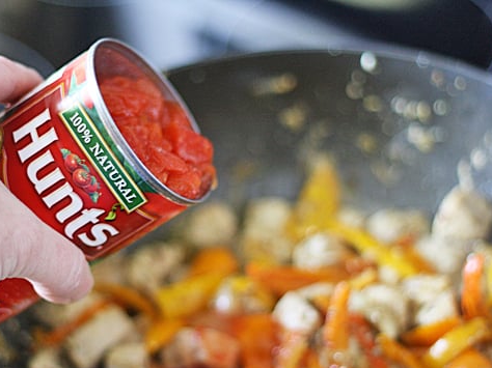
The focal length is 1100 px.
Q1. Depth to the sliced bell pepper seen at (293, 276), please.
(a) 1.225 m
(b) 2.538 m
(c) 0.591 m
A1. c

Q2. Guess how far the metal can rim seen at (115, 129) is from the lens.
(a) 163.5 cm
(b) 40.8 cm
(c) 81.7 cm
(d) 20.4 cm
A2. b

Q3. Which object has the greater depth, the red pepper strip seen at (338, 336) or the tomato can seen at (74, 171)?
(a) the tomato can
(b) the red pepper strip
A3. b

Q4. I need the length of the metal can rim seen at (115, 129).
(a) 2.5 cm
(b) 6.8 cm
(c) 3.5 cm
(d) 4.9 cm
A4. b

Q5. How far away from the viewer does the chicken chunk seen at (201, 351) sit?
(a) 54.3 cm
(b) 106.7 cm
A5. a

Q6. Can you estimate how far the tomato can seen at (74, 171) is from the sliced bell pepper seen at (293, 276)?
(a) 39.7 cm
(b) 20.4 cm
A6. b

